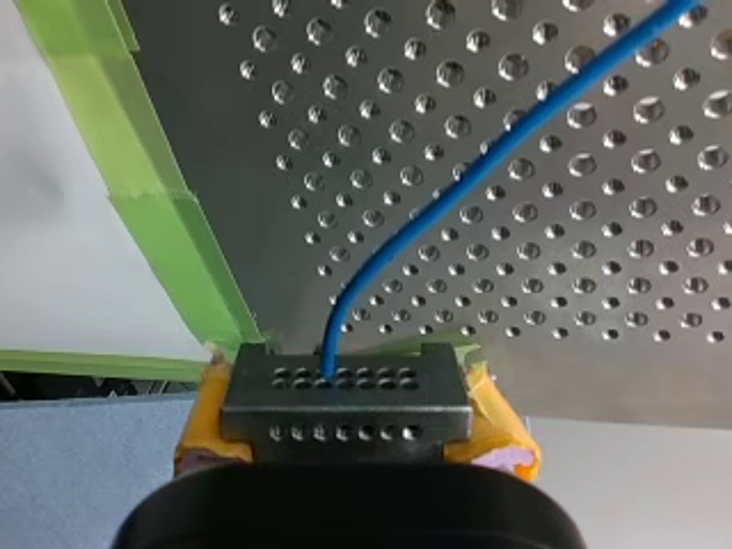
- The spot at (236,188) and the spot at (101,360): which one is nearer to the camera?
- The spot at (236,188).
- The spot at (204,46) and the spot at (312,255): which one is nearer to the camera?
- The spot at (204,46).
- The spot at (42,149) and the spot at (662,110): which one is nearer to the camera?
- The spot at (662,110).
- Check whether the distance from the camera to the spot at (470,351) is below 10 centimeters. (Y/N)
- N.
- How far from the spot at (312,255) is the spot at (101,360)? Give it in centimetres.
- 20.0 centimeters.
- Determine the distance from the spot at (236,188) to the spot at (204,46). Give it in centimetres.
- 6.4 centimeters.
